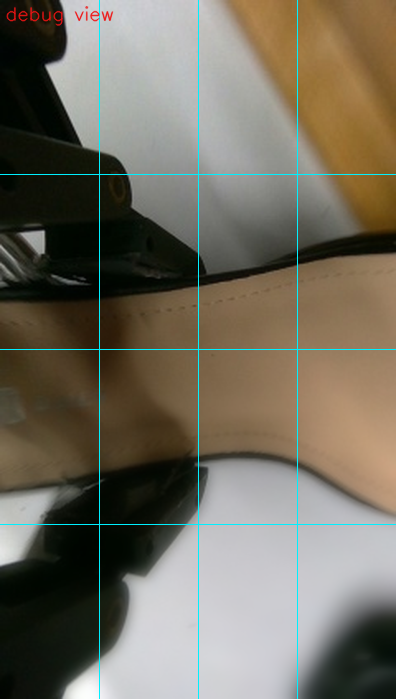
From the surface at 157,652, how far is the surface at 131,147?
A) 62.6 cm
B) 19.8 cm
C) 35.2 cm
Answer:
B
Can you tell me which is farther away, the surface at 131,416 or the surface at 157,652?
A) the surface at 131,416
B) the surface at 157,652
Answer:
B
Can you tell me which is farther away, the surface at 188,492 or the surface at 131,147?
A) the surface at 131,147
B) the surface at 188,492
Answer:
A
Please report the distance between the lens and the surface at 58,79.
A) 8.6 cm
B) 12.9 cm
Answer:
B
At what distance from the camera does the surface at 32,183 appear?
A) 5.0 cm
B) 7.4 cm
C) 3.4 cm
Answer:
A
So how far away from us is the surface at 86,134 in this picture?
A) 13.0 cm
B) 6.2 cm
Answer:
A
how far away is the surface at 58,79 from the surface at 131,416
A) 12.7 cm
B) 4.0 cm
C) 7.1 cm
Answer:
A
